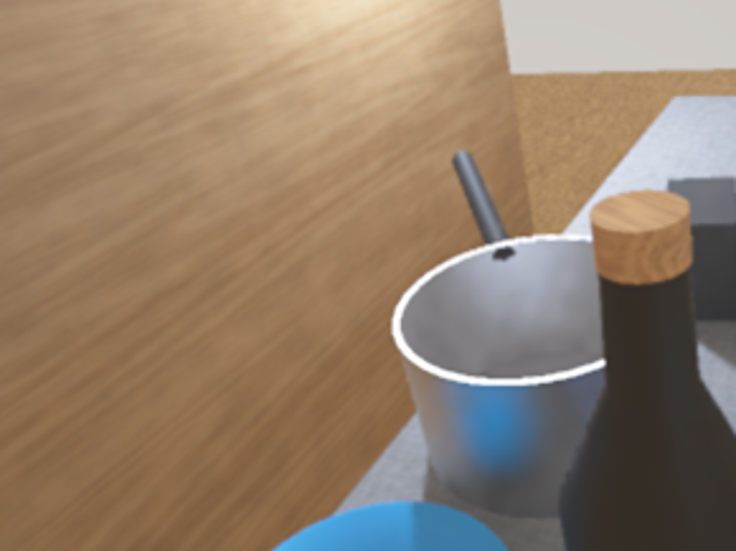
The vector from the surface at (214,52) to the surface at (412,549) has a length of 0.569 metres.
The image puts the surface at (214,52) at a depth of 0.867 metres.
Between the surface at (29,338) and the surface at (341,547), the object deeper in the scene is the surface at (29,338).
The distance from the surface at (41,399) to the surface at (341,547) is 0.349 metres.
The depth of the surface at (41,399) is 0.759 metres.
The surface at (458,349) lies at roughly 0.660 metres from the camera.
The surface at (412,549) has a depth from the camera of 0.522 metres.
